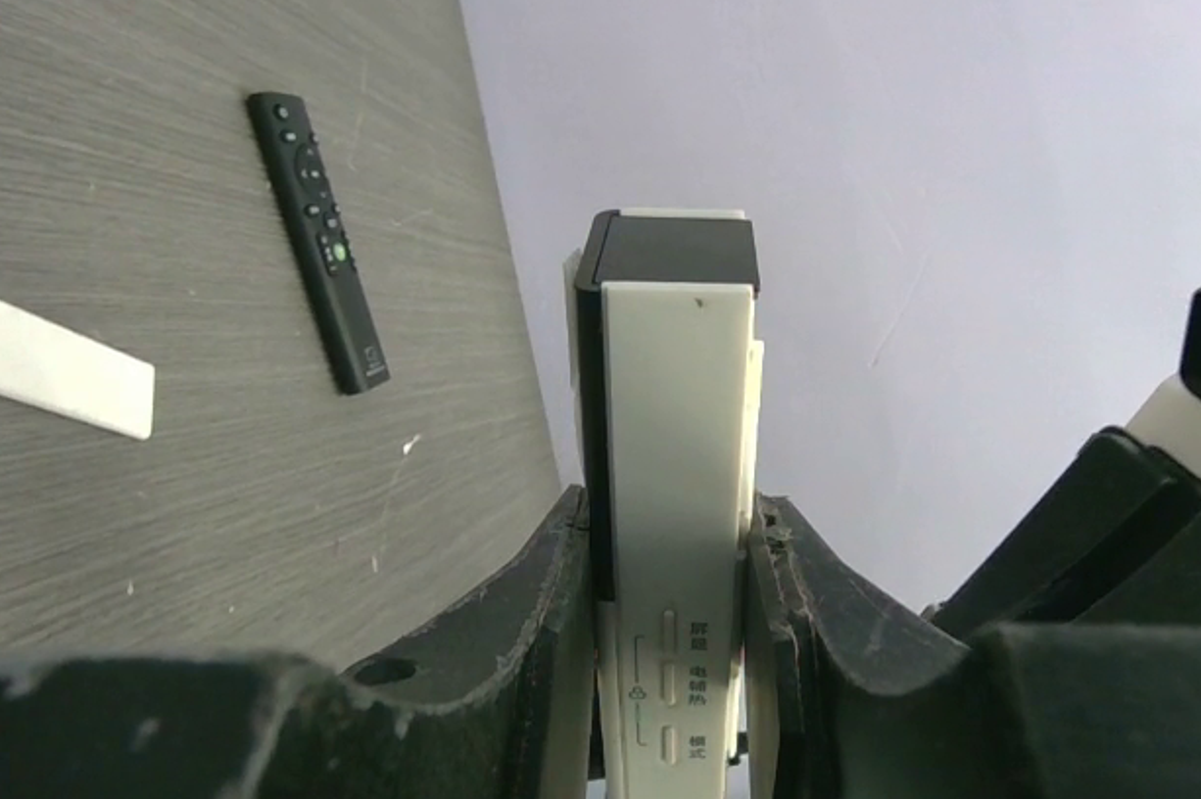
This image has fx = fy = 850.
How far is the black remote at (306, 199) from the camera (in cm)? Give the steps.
True size ≈ 15.1 cm
Opposite edges: (271, 92), (367, 388)
Apparent size = √((367 - 271)² + (388 - 92)²) = 311 px
Distance from the camera = focal length × true size / apparent size = 850 × 15.1 / 311 = 41.3 cm
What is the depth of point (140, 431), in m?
0.295
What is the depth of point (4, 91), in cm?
27.0
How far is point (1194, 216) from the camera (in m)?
0.757
